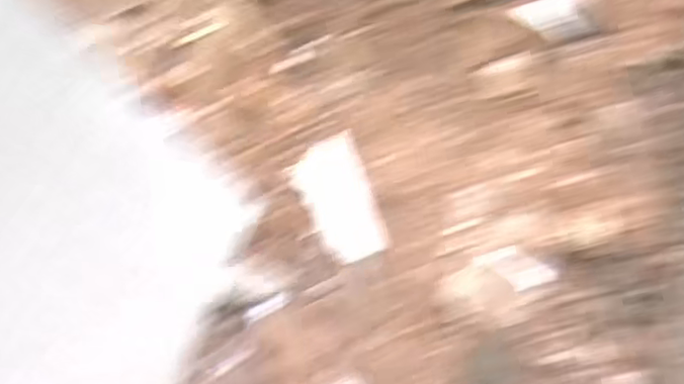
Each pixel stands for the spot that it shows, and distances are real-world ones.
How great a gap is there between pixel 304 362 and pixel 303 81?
0.280 metres

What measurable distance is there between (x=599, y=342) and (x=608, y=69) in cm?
26.2

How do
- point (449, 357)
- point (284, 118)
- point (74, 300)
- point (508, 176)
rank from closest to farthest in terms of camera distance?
point (74, 300), point (449, 357), point (508, 176), point (284, 118)

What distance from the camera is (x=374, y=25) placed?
0.661 m

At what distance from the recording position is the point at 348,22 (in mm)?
666

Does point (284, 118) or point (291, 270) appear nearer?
point (291, 270)

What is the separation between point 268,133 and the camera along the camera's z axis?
61.8 cm

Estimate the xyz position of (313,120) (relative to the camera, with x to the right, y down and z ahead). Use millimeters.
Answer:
(-27, -67, 620)

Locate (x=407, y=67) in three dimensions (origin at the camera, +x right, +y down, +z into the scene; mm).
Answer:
(63, -120, 637)

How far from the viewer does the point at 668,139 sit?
575 mm

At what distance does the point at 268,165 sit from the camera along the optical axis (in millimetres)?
597

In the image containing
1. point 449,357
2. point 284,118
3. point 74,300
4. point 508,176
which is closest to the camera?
point 74,300

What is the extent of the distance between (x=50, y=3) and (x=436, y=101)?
1.128 feet

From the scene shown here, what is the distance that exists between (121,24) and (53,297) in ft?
1.506

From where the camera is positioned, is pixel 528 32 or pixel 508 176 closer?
pixel 508 176

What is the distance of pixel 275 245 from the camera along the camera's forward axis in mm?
551

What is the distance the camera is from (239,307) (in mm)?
513

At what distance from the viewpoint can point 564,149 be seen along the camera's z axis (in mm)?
579

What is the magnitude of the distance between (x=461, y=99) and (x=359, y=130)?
0.331 feet

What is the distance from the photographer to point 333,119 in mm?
618

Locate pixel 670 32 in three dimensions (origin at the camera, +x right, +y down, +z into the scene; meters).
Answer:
(0.316, -0.153, 0.639)

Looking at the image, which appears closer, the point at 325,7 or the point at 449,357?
the point at 449,357

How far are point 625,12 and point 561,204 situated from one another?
240 millimetres
